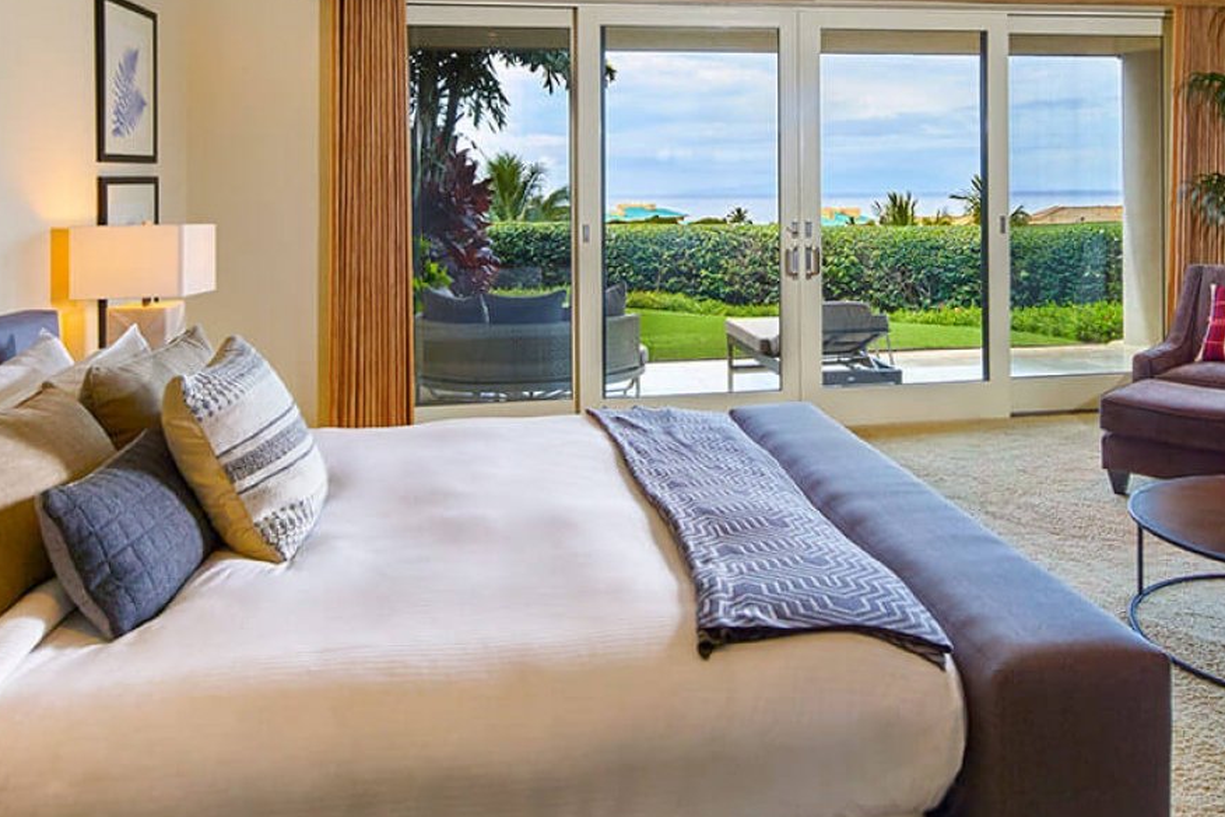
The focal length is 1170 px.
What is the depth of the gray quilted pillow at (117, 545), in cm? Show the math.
Endpoints: (58, 581), (194, 497)
Physical span ≈ 24.5 cm
Span in the image = √((194 − 58)² + (581 − 497)²) = 160 px
Depth = focal length × physical span / span in the image = 1170 × 24.5 / 160 = 179.2 cm
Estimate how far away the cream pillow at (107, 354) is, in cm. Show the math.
Endpoints: (52, 386), (139, 328)
Physical span ≈ 24.1 cm
Span in the image = √((139 − 52)² + (386 − 328)²) = 105 px
Depth = focal length × physical span / span in the image = 1170 × 24.1 / 105 = 268.5 cm
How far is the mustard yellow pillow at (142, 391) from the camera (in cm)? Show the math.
Endpoints: (93, 417), (204, 333)
Physical span ≈ 27.8 cm
Span in the image = √((204 − 93)² + (417 − 333)²) = 139 px
Depth = focal length × physical span / span in the image = 1170 × 27.8 / 139 = 234.0 cm
